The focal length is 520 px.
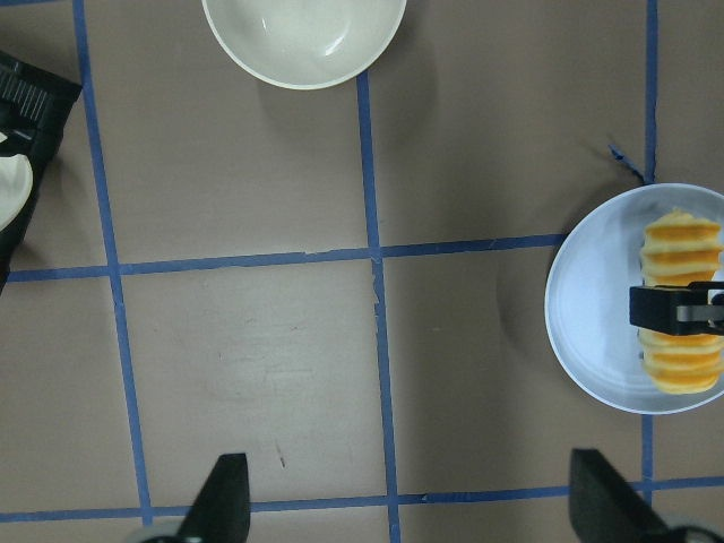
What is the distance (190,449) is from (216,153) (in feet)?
0.919

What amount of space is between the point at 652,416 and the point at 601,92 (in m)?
0.298

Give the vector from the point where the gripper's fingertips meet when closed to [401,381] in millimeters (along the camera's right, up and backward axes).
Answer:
(21, -43, -327)

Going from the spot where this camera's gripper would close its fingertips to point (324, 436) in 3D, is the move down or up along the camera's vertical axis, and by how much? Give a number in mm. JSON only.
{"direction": "down", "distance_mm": 97}

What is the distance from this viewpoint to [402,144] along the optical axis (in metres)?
0.457

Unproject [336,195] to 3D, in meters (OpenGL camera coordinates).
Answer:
(-0.025, 0.070, -0.465)

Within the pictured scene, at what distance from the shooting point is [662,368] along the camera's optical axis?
1.454 feet

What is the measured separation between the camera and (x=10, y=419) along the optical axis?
0.502 meters

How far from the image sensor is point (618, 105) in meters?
0.448

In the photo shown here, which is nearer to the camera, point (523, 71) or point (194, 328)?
point (523, 71)

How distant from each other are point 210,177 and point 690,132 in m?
0.419

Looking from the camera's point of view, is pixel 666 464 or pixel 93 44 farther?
pixel 666 464

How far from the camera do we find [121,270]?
0.480m

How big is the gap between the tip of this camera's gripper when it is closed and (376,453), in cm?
35.6

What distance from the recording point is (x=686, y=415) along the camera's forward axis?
0.487 metres

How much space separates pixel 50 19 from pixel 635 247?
547 millimetres

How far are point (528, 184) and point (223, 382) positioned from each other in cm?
33.2

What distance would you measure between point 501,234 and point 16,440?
500 mm

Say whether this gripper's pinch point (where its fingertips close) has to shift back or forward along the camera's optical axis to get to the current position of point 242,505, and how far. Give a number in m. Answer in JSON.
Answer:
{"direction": "back", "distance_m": 0.021}

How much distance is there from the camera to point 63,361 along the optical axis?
0.493 metres

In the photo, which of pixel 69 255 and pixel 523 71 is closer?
pixel 523 71

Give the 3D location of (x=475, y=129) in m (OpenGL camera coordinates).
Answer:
(0.096, 0.125, -0.454)

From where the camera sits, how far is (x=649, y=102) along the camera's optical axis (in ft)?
1.467

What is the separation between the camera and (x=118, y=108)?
45.9 centimetres

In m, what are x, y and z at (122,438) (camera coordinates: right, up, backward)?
(-0.232, -0.158, -0.503)
